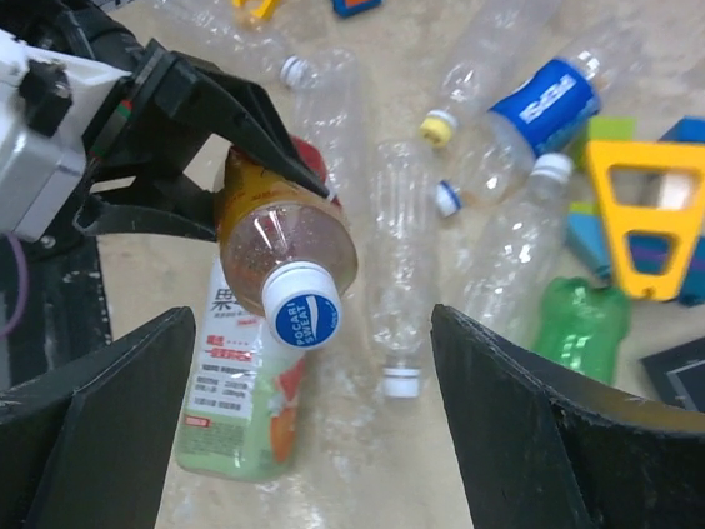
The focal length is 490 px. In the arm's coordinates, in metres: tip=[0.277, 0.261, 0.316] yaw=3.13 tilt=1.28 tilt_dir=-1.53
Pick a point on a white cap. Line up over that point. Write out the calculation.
White cap: pixel (300, 300)
Where the gripper would land: (370, 411)
Offset right in the picture ≈ -0.009 m
Offset up in the picture ≈ 0.015 m
Picture right, in the arm's axes = (cos(yaw), sin(yaw)) = (cos(3.13), sin(3.13)) = (-1.000, 0.012)
Picture up, in the arm's axes = (-sin(yaw), cos(yaw)) = (-0.012, -1.000)
Move = offset right × picture right + offset up × picture up = -0.009 × (-1.000, 0.012) + 0.015 × (-0.012, -1.000) = (0.009, -0.015) m
Target = tip + move = (0.277, 0.261) + (0.009, -0.015) = (0.286, 0.246) m
Length of the move = √(0.009² + (-0.015)²) = 0.017 m
Lined up already (within 0.02 m)? 0.017 < 0.02, so yes
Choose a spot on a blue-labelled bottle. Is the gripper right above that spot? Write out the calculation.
Blue-labelled bottle: pixel (536, 120)
Where the gripper would land: (370, 411)
Offset right in the picture ≈ 0.156 m
Offset up in the picture ≈ 0.229 m
Picture right, in the arm's axes = (cos(yaw), sin(yaw)) = (cos(3.13), sin(3.13)) = (-1.000, 0.012)
Picture up, in the arm's axes = (-sin(yaw), cos(yaw)) = (-0.012, -1.000)
Move = offset right × picture right + offset up × picture up = 0.156 × (-1.000, 0.012) + 0.229 × (-0.012, -1.000) = (-0.159, -0.227) m
Target = tip + move = (0.277, 0.261) + (-0.159, -0.227) = (0.118, 0.034) m
Length of the move = √((-0.159)² + (-0.227)²) = 0.277 m
Lined up (within 0.02 m)? 0.277 ≥ 0.02, so no
